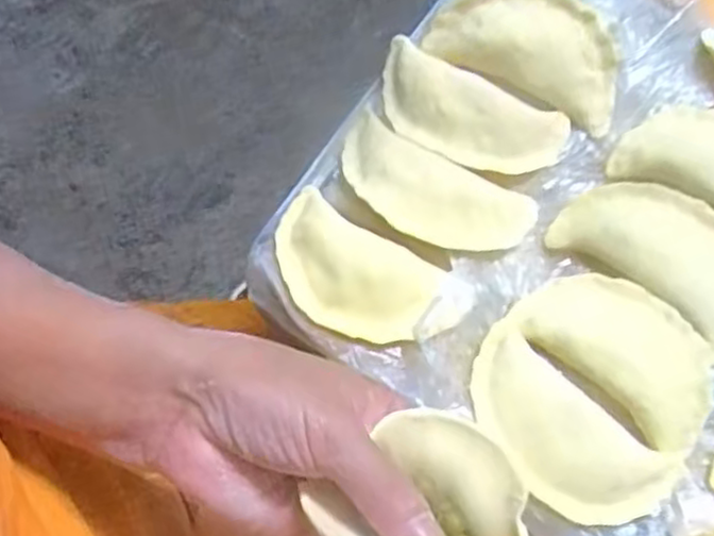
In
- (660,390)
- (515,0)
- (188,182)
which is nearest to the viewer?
(660,390)

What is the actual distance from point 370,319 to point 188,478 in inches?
5.34

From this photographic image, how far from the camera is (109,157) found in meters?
1.27

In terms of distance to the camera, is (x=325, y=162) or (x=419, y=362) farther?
(x=325, y=162)

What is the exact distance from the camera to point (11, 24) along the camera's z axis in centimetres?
135.5

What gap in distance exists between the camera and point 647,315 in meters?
0.39

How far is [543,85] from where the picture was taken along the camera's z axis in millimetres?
428

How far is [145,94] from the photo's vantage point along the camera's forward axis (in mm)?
1314

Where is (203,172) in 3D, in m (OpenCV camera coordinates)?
(-0.254, -0.157, 1.264)

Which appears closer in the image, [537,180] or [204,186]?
[537,180]

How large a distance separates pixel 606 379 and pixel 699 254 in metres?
0.08

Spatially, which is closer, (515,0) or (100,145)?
(515,0)

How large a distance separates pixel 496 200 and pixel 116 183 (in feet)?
3.19

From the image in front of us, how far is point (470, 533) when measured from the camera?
0.876ft

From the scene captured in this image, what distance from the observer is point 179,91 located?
4.341 ft

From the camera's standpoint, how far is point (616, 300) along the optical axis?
392mm

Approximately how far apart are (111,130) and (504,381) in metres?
1.07

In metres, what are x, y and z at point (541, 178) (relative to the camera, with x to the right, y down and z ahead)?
(0.101, -0.049, 0.427)

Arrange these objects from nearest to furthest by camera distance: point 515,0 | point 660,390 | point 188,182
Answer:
1. point 660,390
2. point 515,0
3. point 188,182

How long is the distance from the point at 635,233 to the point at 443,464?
0.603ft

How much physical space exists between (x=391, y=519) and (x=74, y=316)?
139 mm

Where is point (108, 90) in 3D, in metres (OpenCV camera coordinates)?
(-0.424, -0.302, 1.305)

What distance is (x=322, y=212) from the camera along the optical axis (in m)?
0.41
